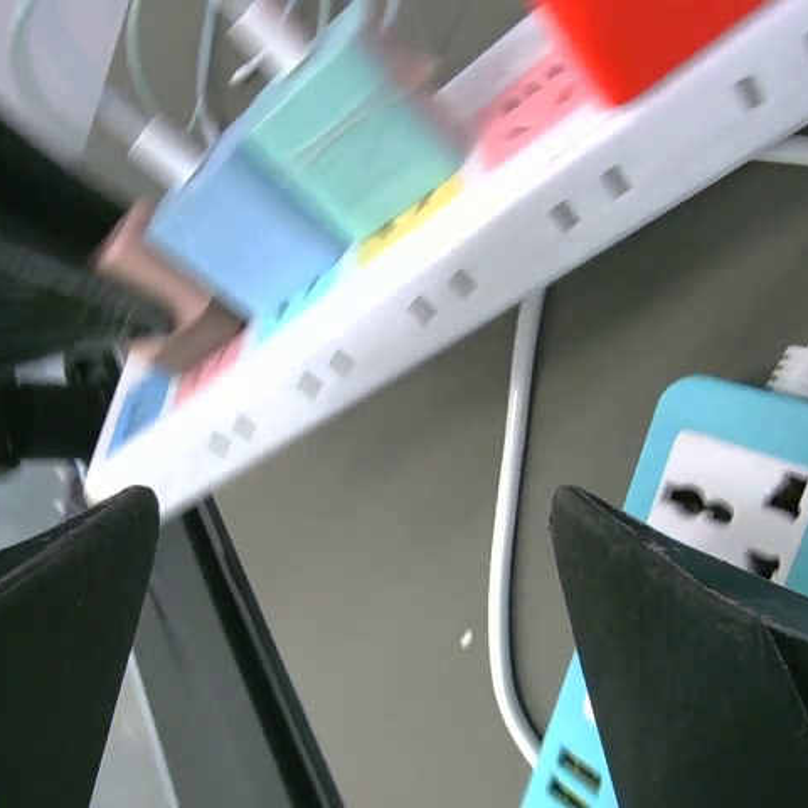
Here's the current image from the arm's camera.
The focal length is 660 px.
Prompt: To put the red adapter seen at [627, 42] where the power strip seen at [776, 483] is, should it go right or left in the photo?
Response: right

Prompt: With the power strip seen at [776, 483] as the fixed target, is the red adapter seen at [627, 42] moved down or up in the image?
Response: down

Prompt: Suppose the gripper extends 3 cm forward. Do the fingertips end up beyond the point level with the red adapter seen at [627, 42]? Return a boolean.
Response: false

